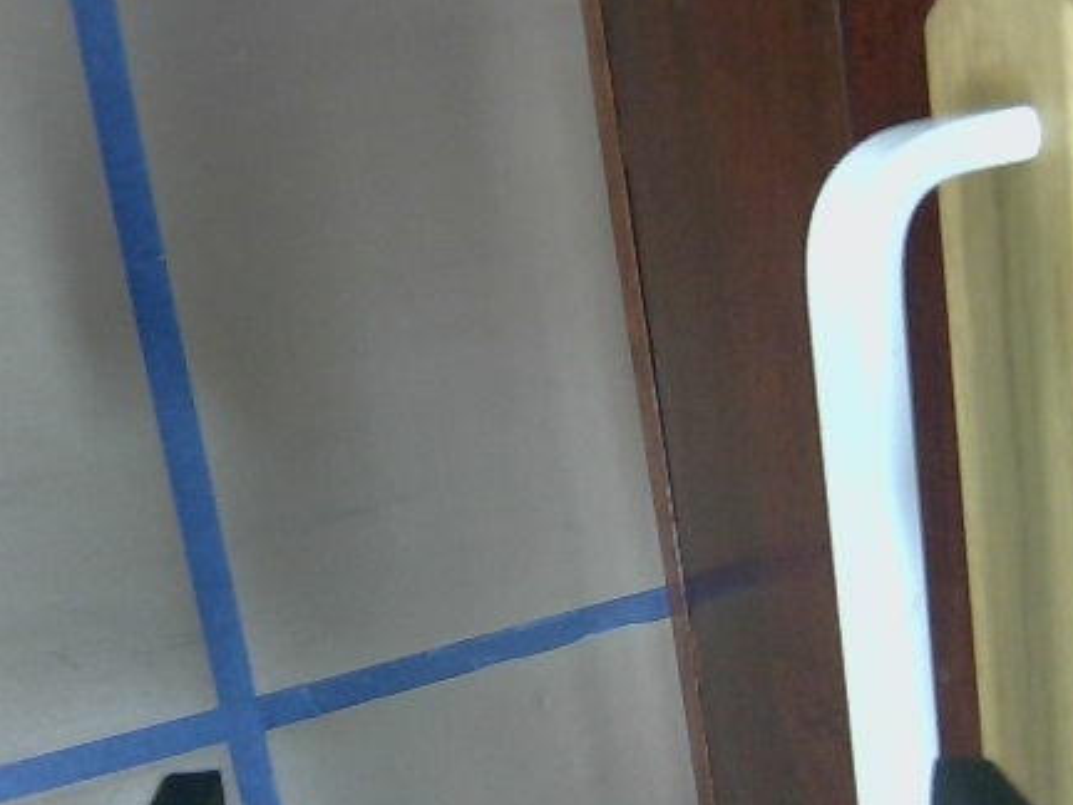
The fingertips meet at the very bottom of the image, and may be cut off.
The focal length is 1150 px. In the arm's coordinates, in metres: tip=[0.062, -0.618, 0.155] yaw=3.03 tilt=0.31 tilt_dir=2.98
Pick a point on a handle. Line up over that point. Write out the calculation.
Handle: at (870, 525)
Where the gripper would land: (352, 522)
Error right in the image ~ 0.047 m
Error up in the image ~ 0.033 m
Image right, in the arm's axes = (cos(yaw), sin(yaw)) = (cos(3.03), sin(3.03)) = (-0.994, 0.111)
Image up, in the arm's axes = (-sin(yaw), cos(yaw)) = (-0.111, -0.994)
Move = error right * image right + error up * image up = 0.047 * (-0.994, 0.111) + 0.033 * (-0.111, -0.994) = (-0.050, -0.028) m
Goal = tip + move = (0.062, -0.618) + (-0.050, -0.028) = (0.012, -0.646) m
Length of the move = sqrt((-0.050)**2 + (-0.028)**2) = 0.057 m
Already lined up (within 0.02 m)? 0.057 >= 0.02, so no
